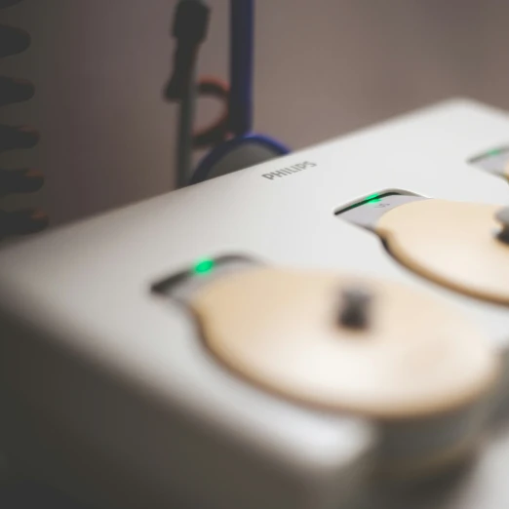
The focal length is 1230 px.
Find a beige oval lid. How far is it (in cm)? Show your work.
Pixel: (337, 353)
Endpoints: (191, 306), (495, 376)
Apparent size = √((495 − 191)² + (376 − 306)²) = 312 px
True size ≈ 9.2 cm
Distance = focal length × true size / apparent size = 1230 × 9.2 / 312 = 36.3 cm
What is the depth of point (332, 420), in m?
0.343
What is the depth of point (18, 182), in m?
0.485
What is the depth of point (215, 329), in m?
0.370
